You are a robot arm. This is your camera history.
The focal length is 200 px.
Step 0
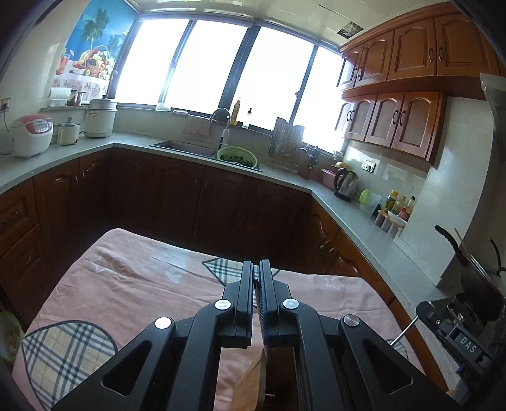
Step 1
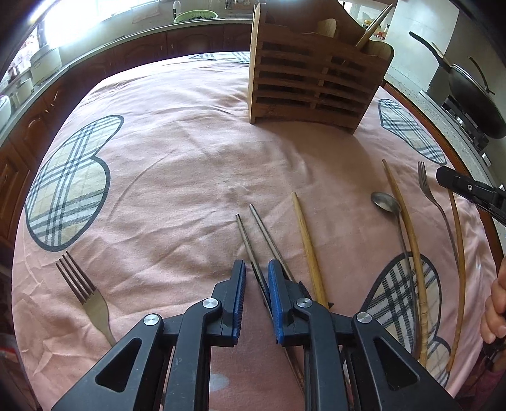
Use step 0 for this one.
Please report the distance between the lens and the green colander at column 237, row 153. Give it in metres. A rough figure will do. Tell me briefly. Around 1.6 m.
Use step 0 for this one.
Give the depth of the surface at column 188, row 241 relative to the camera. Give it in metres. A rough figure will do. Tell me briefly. 1.5 m, roughly.
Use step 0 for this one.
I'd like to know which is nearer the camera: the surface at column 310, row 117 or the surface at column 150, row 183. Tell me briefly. The surface at column 150, row 183, it seems.
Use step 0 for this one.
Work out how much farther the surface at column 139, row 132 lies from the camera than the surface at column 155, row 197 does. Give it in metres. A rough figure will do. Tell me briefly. Just about 0.3 m.
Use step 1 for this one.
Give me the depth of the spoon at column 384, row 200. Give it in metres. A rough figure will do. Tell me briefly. Roughly 0.2 m.
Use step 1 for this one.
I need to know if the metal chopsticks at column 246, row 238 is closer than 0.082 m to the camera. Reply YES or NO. NO
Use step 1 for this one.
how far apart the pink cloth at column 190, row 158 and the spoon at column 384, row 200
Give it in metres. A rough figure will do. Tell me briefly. Roughly 0.2 m in a straight line.
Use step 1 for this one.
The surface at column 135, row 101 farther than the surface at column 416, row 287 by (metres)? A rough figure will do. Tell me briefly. It's 0.1 m farther away.
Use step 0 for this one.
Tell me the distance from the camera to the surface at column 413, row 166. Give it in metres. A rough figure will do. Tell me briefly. About 1.0 m from the camera.
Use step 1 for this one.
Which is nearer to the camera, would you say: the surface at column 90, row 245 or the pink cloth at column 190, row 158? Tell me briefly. The surface at column 90, row 245 sits closer.
